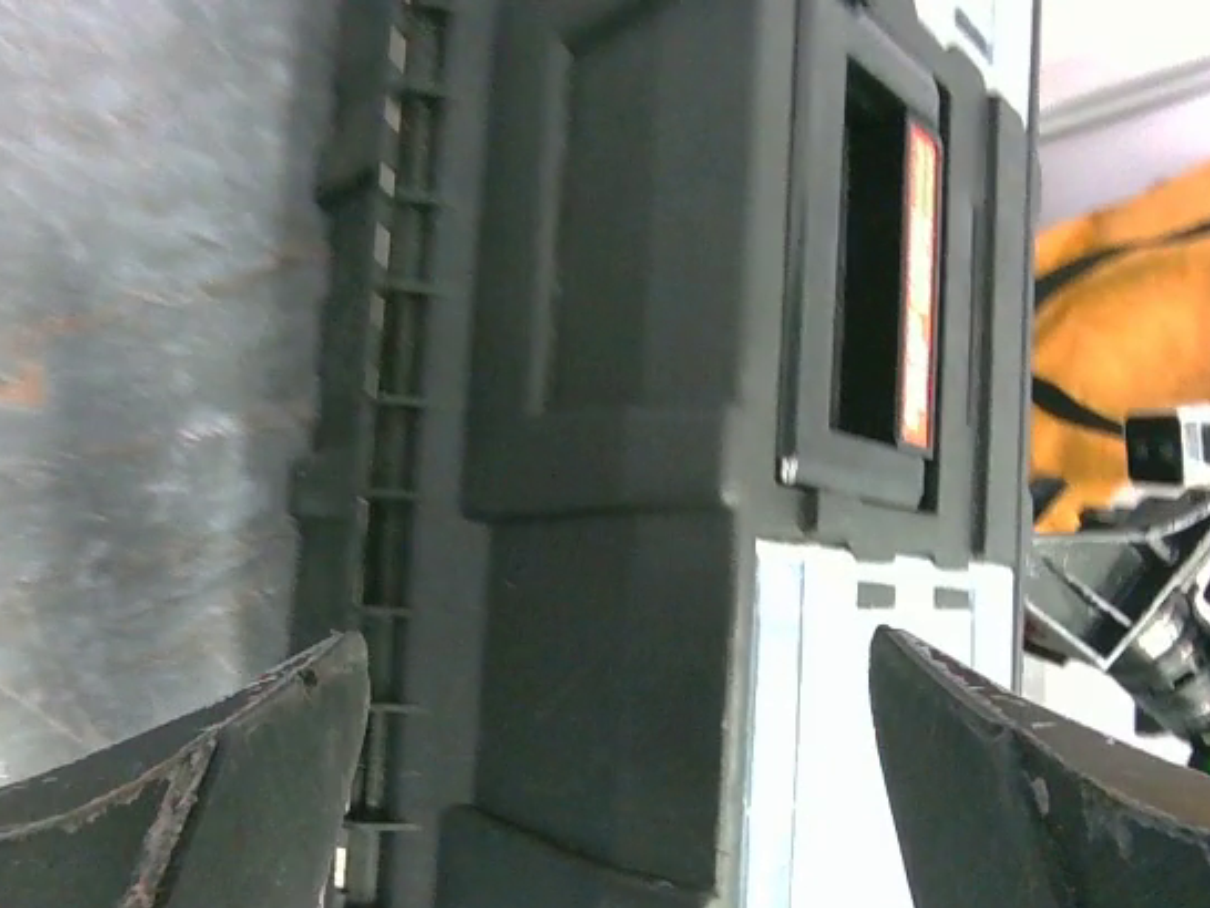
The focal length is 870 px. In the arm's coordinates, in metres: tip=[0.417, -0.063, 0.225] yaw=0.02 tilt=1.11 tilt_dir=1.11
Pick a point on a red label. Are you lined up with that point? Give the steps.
Red label: pixel (920, 160)
Where the gripper would land if lowered vertically: (206, 612)
Offset right in the image ≈ 0.119 m
Offset up in the image ≈ 0.127 m
Image right, in the arm's axes = (cos(yaw), sin(yaw)) = (cos(0.02), sin(0.02)) = (1.000, 0.020)
Image up, in the arm's axes = (-sin(yaw), cos(yaw)) = (-0.020, 1.000)
Move = offset right × image right + offset up × image up = 0.119 × (1.000, 0.020) + 0.127 × (-0.020, 1.000) = (0.116, 0.129) m
Target = tip + move = (0.417, -0.063) + (0.116, 0.129) = (0.533, 0.066) m
Distance to move = √(0.116² + 0.129²) = 0.173 m
Lined up (within 0.02 m)? 0.173 ≥ 0.02, so no
